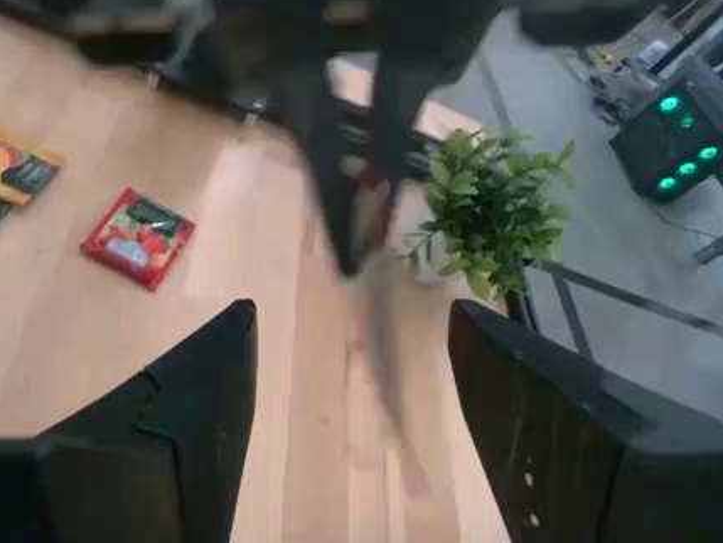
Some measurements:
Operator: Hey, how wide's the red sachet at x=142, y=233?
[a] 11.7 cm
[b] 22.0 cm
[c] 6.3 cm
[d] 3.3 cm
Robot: [c] 6.3 cm
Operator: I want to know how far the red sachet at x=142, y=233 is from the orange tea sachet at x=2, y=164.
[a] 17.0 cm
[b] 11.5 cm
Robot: [b] 11.5 cm
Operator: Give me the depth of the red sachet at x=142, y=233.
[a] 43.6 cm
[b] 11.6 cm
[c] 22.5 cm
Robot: [a] 43.6 cm
